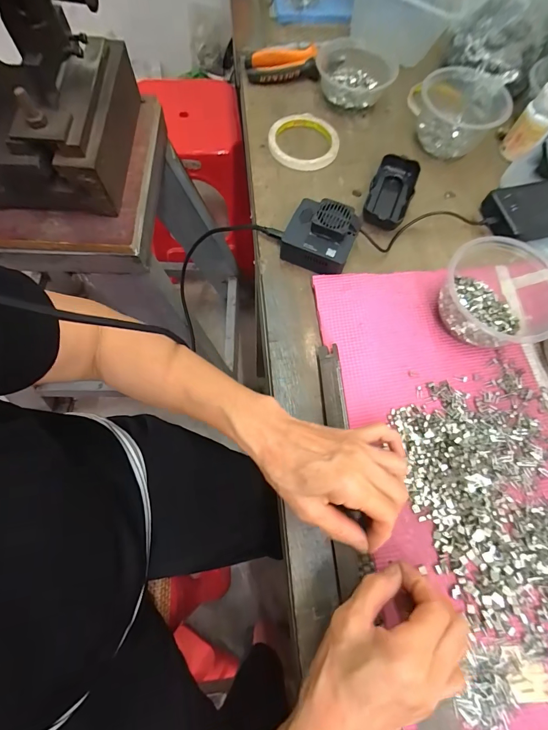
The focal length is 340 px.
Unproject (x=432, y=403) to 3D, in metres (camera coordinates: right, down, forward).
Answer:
(0.161, 0.039, 0.341)

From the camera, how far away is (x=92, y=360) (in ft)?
1.007

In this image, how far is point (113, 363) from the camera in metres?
0.301

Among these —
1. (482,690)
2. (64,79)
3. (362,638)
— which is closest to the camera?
(362,638)

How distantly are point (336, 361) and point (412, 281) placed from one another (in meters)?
0.143

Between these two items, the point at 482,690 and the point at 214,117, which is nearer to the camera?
the point at 482,690

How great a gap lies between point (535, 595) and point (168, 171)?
770 millimetres

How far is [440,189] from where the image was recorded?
45.7cm

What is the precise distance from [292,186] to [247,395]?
30.9 cm

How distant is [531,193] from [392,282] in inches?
8.71

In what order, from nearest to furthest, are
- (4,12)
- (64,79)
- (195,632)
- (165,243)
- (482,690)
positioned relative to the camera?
(482,690) → (4,12) → (64,79) → (195,632) → (165,243)

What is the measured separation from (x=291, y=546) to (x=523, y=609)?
19.8 centimetres

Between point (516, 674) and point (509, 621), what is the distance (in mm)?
35

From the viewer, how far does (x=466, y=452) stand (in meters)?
0.312

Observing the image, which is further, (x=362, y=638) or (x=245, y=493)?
(x=245, y=493)

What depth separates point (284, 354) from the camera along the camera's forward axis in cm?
36.6

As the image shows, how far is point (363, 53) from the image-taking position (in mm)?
511

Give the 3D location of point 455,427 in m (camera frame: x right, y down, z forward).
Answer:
(0.176, 0.061, 0.326)

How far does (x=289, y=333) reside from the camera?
37.8 centimetres

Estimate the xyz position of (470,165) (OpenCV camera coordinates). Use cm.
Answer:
(27.3, -27.6, 46.6)

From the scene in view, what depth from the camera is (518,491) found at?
31.5 centimetres

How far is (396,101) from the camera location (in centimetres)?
49.5

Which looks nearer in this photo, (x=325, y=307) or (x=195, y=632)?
(x=325, y=307)
